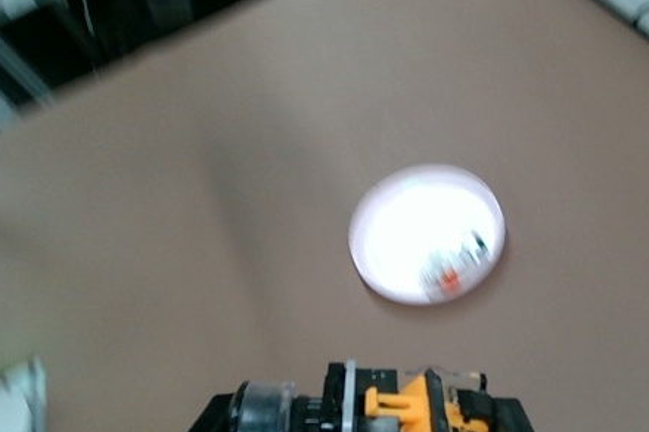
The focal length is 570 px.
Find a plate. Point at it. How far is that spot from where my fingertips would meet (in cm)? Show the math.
Where the fingertips would meet: pixel (371, 423), depth ≈ 16.4 cm
Plate: pixel (427, 229), depth ≈ 69.4 cm
Forward = object depth - fingertip depth = 69.4 - 16.4 = 53.0 cm
Right of the fingertips ≈ 3.2 cm
Down from the fingertips ≈ -4.4 cm
Straight-line distance = √(forward² + right² + down²) = √(53.0² + 3.2² + (-4.4)²) = 53.3 cm
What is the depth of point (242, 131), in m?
0.91
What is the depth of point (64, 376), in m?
0.70
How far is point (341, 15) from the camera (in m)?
1.03
